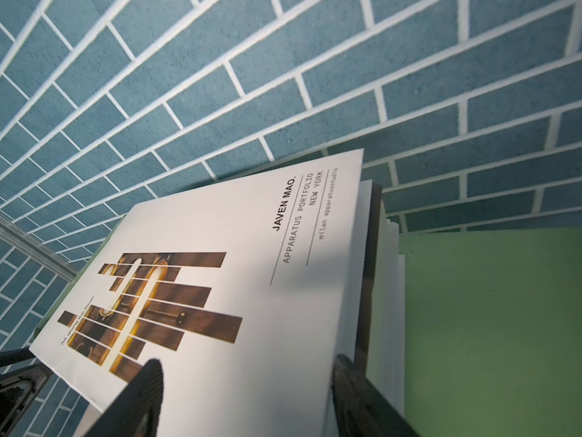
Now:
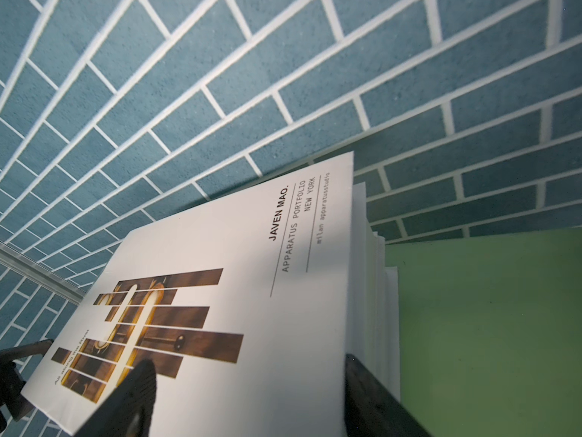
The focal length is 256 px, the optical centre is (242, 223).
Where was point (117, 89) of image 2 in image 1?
[135, 56]
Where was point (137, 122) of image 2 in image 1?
[152, 93]
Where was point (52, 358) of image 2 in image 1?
[59, 320]
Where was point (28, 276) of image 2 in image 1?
[17, 246]
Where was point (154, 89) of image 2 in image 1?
[175, 59]
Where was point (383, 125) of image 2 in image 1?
[399, 118]
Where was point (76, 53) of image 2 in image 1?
[96, 12]
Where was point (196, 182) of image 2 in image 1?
[206, 161]
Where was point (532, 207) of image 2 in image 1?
[529, 211]
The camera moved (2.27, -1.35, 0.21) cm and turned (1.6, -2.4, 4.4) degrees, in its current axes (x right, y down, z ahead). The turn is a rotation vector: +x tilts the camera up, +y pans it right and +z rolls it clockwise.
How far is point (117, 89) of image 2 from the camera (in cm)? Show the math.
In image 1: (135, 56)
Lens distortion: small, but non-square pixels can throw off triangulation
Estimated depth ≈ 28.1 cm
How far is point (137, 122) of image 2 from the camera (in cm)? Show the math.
In image 1: (152, 93)
Lens distortion: small, but non-square pixels can throw off triangulation
Estimated depth ≈ 30.6 cm
